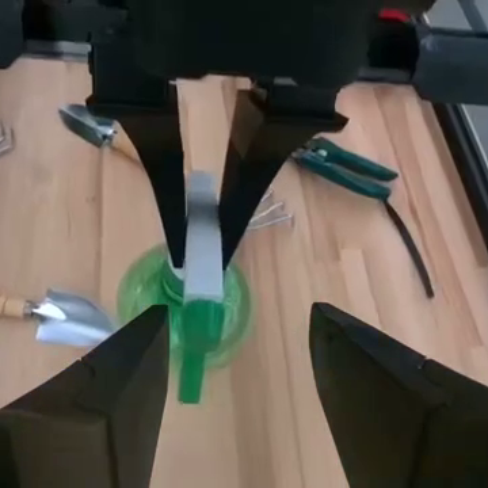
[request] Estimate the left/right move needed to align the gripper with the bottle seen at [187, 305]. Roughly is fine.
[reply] Left: 15 mm.
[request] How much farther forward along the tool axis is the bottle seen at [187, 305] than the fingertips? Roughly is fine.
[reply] 38 mm.
